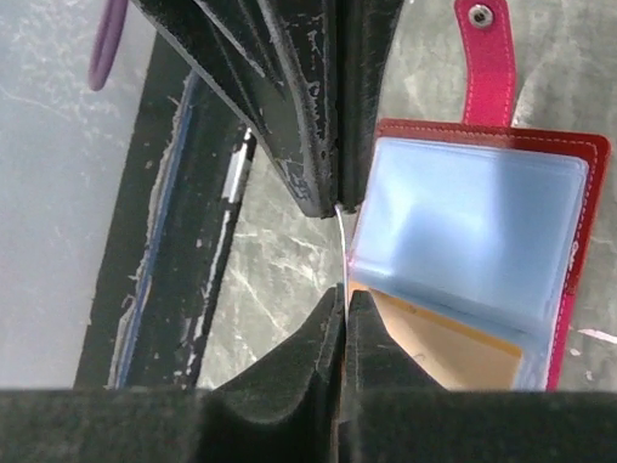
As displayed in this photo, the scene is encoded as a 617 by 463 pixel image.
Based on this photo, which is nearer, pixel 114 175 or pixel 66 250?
pixel 114 175

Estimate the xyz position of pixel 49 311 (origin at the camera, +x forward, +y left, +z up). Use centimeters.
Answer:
(43.8, 20.3, -6.3)

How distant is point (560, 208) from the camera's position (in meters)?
0.178

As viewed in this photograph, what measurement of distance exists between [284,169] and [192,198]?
209mm

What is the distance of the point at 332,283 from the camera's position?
25.8cm

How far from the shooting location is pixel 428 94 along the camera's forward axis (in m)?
0.234

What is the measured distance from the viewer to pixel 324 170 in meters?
0.128

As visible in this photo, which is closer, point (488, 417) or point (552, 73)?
point (488, 417)

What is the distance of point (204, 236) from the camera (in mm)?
326

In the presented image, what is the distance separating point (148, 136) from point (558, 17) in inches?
10.58

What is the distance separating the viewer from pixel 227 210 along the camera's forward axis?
31.5cm

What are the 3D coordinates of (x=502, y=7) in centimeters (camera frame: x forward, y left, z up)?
(18.7, -7.1, 8.2)

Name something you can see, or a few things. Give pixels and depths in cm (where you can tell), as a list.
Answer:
- tan-orange card (445,350): 19.5 cm
- loose card (343,246)
- card holder (477,227): 19.9 cm

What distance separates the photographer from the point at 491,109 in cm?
21.1

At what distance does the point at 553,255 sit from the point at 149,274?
26.0cm

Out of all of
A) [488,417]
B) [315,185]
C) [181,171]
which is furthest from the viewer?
[181,171]

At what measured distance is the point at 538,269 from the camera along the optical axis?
18.1 centimetres
